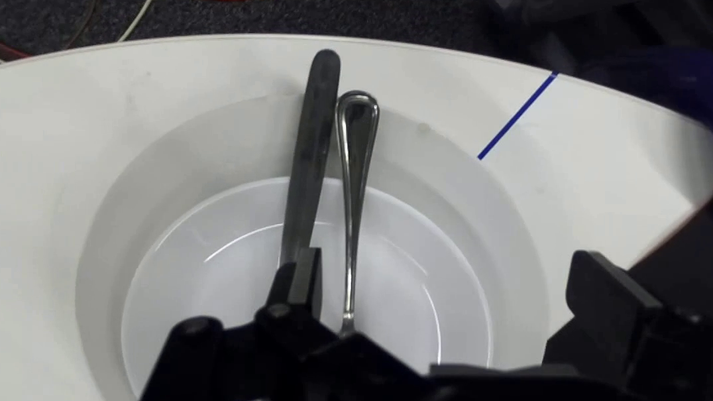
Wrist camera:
Question: Does the knife at [311, 156] appear closer to the camera than the spot at pixel [21, 267] in this picture? Format: JSON
Answer: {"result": true}

Question: What's the distance from my viewpoint to the fork at [356, 129]? Use inches. Format: JSON
Answer: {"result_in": 8.4}

Question: Quick one: depth of the spot at pixel [215, 198]? Use inches. Format: JSON
Answer: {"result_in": 9.2}

Question: How far is the spot at pixel [215, 265] from me, looking through this camera? Use inches. Format: JSON
Answer: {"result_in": 9.9}

Question: camera to the spot at pixel [29, 97] distance pls
Use inches. Format: JSON
Answer: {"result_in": 9.7}

Question: How much distance separates the camera from the spot at pixel [634, 199]? Use inches. Format: JSON
Answer: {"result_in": 9.8}

Question: Let me know the depth of the spot at pixel [450, 289]. Use inches. Format: JSON
Answer: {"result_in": 9.6}

